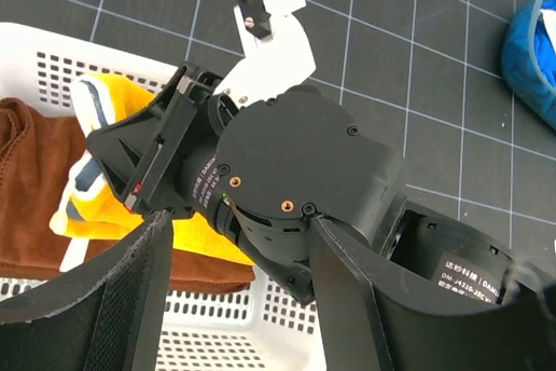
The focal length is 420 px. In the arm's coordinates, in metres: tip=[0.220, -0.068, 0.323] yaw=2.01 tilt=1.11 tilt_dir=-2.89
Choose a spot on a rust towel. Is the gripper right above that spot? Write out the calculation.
Rust towel: at (5, 238)
Spot straight below the gripper: (136, 246)
Error right in the picture ~ -0.114 m
Error up in the picture ~ 0.005 m
Picture right, in the arm's axes = (cos(yaw), sin(yaw)) = (cos(2.01), sin(2.01)) = (-0.425, 0.905)
Picture up, in the arm's axes = (-sin(yaw), cos(yaw)) = (-0.905, -0.425)
Move = error right * picture right + error up * picture up = -0.114 * (-0.425, 0.905) + 0.005 * (-0.905, -0.425) = (0.044, -0.105) m
Target = tip + move = (0.220, -0.068) + (0.044, -0.105) = (0.264, -0.173) m
Distance to move = sqrt(0.044**2 + (-0.105)**2) = 0.114 m
Lined up (within 0.02 m)? 0.114 >= 0.02, so no
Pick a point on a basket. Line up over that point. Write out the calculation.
Basket: at (250, 343)
Spot straight below the gripper: (136, 246)
Error right in the picture ~ 0.112 m
Error up in the picture ~ -0.097 m
Picture right, in the arm's axes = (cos(yaw), sin(yaw)) = (cos(2.01), sin(2.01)) = (-0.425, 0.905)
Picture up, in the arm's axes = (-sin(yaw), cos(yaw)) = (-0.905, -0.425)
Move = error right * picture right + error up * picture up = 0.112 * (-0.425, 0.905) + (-0.097) * (-0.905, -0.425) = (0.040, 0.143) m
Target = tip + move = (0.220, -0.068) + (0.040, 0.143) = (0.260, 0.075) m
Distance to move = sqrt(0.040**2 + 0.143**2) = 0.148 m
Already lined up (within 0.02 m)? 0.148 >= 0.02, so no
